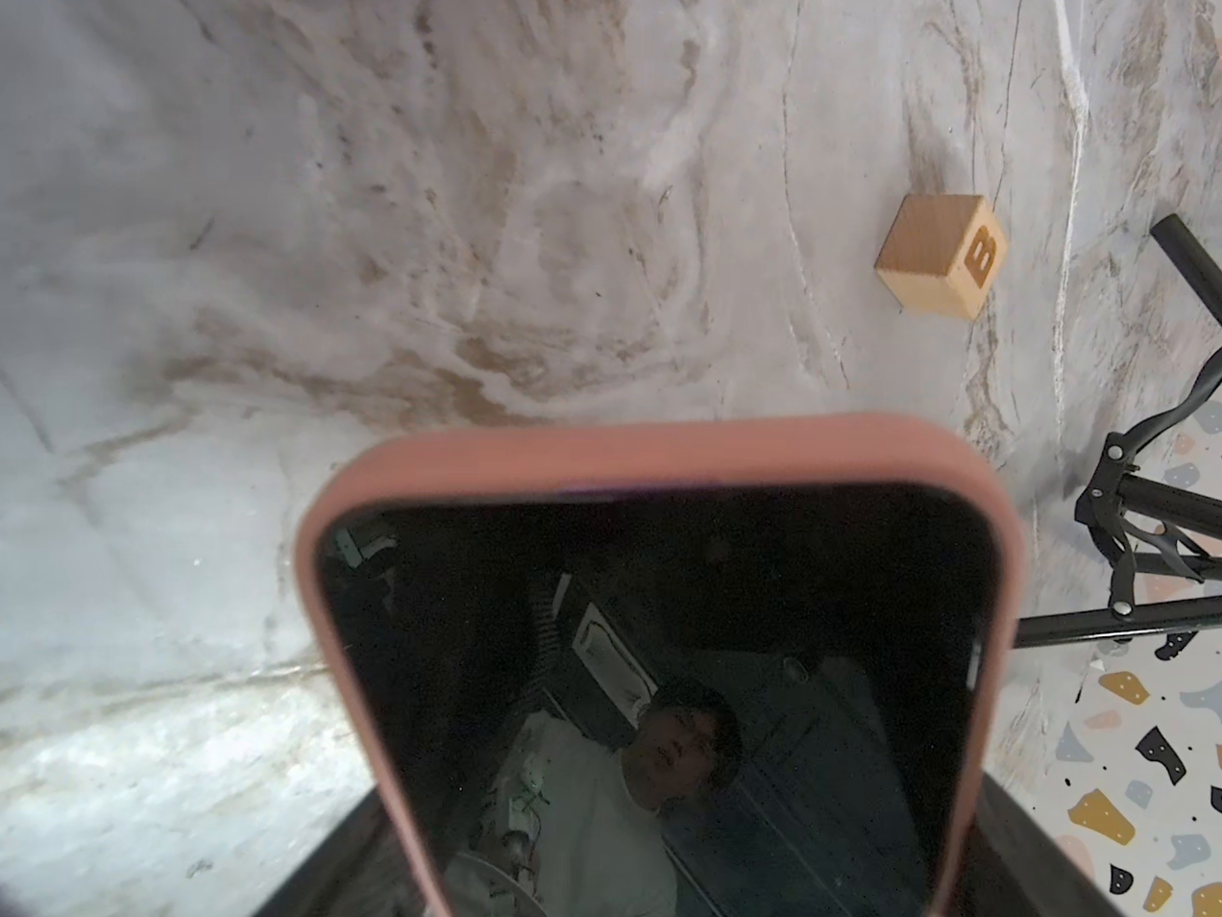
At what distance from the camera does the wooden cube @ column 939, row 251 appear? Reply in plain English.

The depth is 220 millimetres.

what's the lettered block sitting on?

The lettered block is on a grey and brown marble-patterned surface.

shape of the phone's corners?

Rounded

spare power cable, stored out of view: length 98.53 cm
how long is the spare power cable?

The spare power cable is 98.53 cm long.

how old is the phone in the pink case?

Can't tell from the photo

